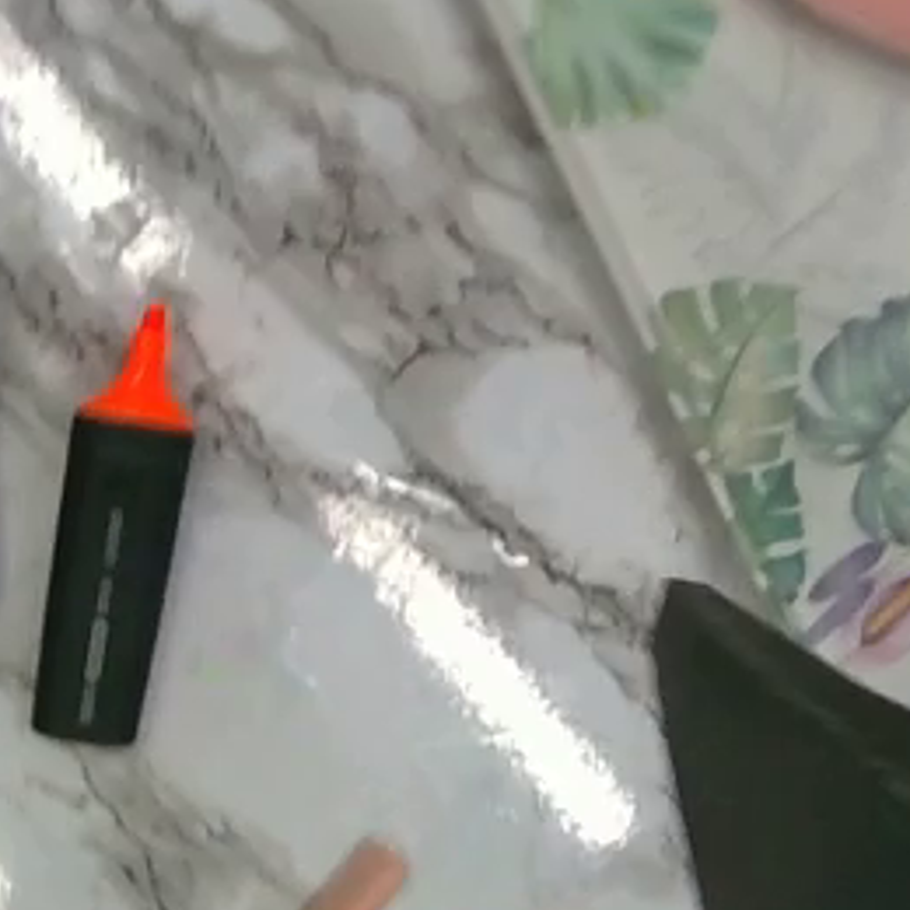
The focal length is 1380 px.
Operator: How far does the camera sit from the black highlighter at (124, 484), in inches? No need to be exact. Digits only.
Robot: 12
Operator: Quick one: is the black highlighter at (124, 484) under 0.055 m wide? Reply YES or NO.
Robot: YES
